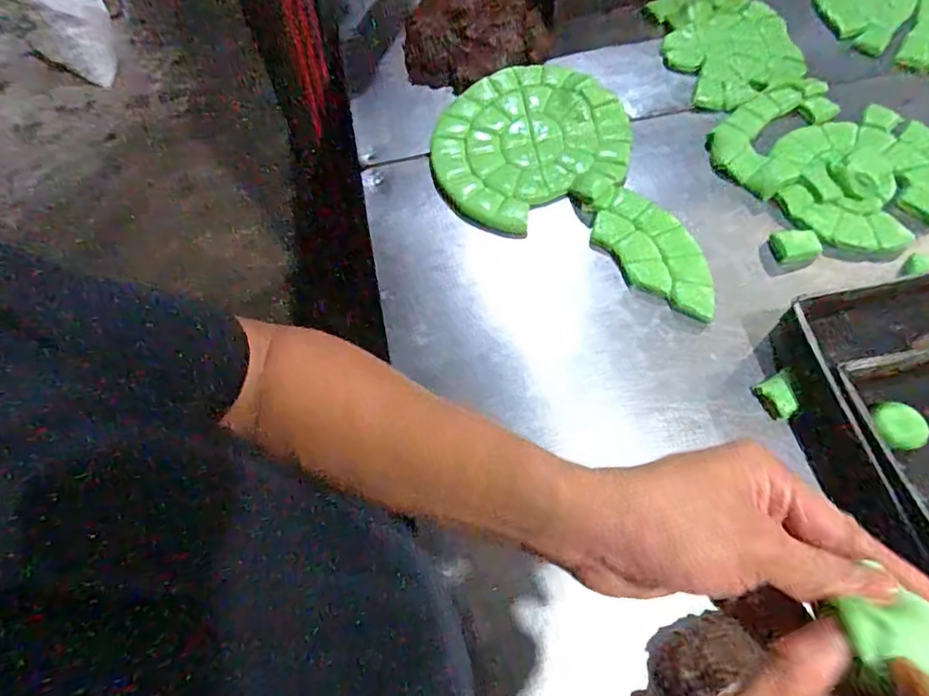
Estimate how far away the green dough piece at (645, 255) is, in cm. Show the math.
Edges: (593, 202), (711, 320)
True span ≈ 21.2 cm
Apparent span = √((711 − 593)² + (320 − 202)²) = 167 px
Focal length ≈ 550 px
Distance from the camera = focal length × true span ÷ apparent span = 550 × 21.2 ÷ 167 = 69.8 cm
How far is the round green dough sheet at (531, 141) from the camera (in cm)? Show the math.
Edges: (429, 151), (631, 151)
True span ≈ 29.1 cm
Apparent span = 631 − 429 = 202 px
Distance from the camera = focal length × true span ÷ apparent span = 550 × 29.1 ÷ 202 = 79.2 cm
